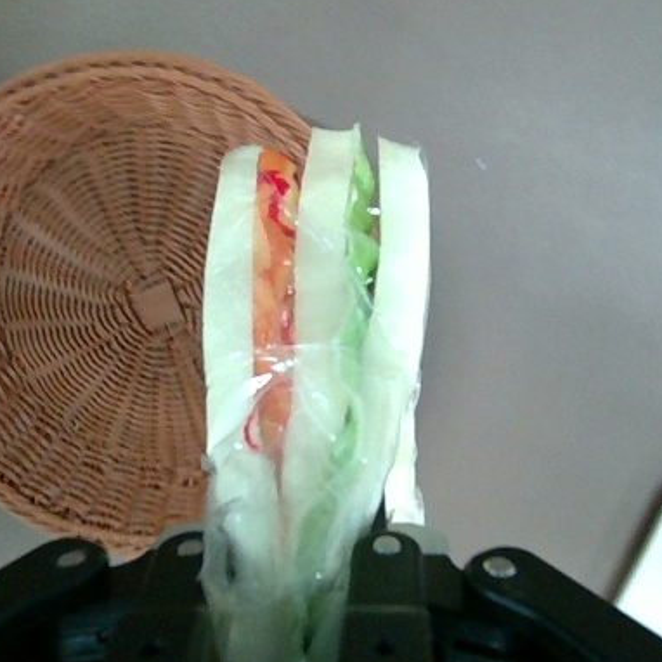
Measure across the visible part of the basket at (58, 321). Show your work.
True size ~ 27.9 cm
Edges: (9, 508), (141, 52)
Size in pixels = sqrt((141 - 9)**2 + (508 - 52)**2) = 475 px
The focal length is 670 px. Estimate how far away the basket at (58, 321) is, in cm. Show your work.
Depth = focal length * true size / size in pixels = 670 * 27.9 / 475 = 39.4 cm
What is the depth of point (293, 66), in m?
0.404
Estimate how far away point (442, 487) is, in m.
0.440
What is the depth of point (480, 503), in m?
0.439
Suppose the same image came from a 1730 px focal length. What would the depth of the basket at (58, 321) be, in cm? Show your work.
Depth = focal length * true size / size in pixels = 1730 * 27.9 / 475 = 101.6 cm
